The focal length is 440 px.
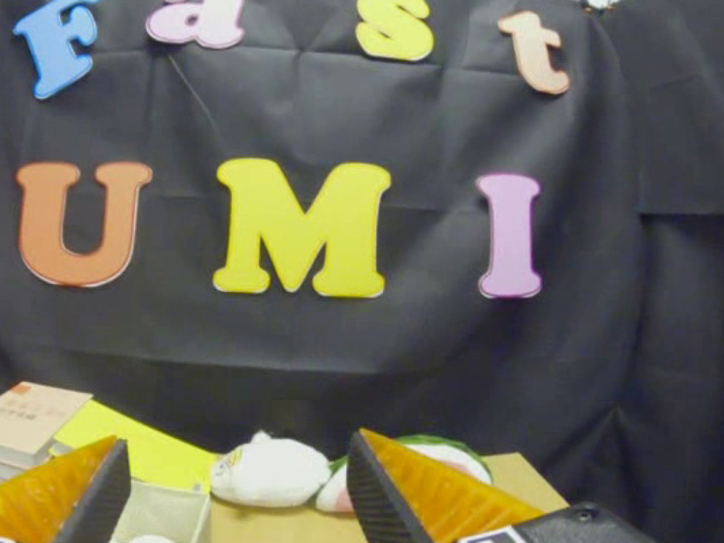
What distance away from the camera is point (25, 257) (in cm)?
74.0

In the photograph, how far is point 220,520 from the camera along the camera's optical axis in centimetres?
53.8

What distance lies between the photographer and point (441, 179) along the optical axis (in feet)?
3.053

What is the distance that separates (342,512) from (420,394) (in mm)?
371

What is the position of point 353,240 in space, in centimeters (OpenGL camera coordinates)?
(-1.6, 7.1, -89.7)

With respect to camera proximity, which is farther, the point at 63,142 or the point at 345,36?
the point at 345,36

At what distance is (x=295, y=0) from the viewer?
859mm

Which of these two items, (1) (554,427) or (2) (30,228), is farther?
(1) (554,427)

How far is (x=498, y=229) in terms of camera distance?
0.942m

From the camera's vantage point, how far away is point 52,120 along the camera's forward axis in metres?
0.746

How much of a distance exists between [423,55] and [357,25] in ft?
0.564

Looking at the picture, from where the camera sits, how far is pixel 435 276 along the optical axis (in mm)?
923

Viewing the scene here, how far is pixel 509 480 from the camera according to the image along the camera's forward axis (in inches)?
29.08

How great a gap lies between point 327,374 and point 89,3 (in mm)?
1180

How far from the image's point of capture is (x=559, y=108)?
0.956 meters

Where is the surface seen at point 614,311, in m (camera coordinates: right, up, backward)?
(0.665, -0.114, -0.985)

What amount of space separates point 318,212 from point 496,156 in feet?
1.456

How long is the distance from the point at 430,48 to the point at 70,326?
1.100 m

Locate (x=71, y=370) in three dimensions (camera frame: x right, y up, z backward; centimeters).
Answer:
(-60.4, -25.2, -76.6)

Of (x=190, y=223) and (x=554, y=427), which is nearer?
(x=190, y=223)

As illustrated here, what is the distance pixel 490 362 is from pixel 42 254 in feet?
3.366
